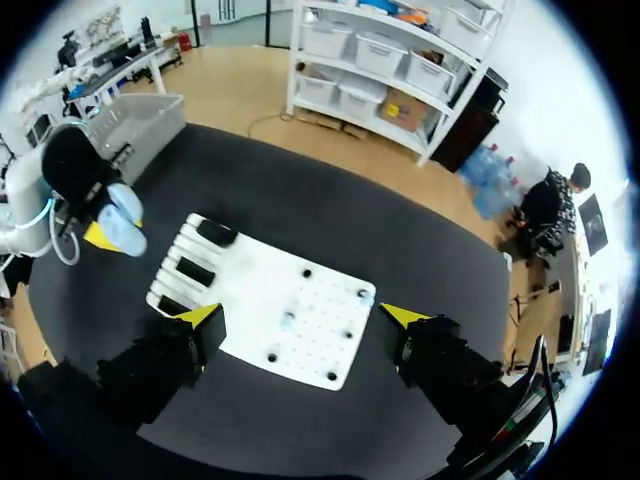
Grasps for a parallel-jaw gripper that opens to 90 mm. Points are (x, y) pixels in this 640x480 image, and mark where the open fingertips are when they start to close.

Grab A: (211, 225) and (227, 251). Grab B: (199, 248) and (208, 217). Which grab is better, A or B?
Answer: B

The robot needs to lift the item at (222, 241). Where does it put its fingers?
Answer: [[211, 252], [227, 223]]

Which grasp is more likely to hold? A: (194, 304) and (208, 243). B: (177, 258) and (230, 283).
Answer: B

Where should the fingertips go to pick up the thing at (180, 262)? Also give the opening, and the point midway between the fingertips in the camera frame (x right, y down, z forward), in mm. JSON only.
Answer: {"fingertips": [[193, 288], [206, 260]], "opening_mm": 43, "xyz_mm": [-143, 55, 252]}

